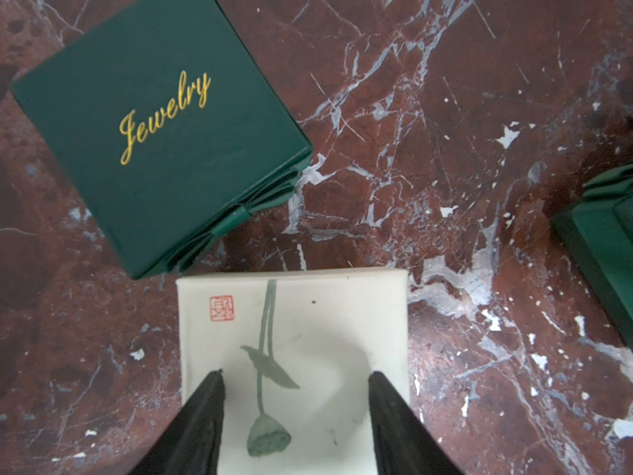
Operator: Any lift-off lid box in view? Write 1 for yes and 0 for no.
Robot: 1
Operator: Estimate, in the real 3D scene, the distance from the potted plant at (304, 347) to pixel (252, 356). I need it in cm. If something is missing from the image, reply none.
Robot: none
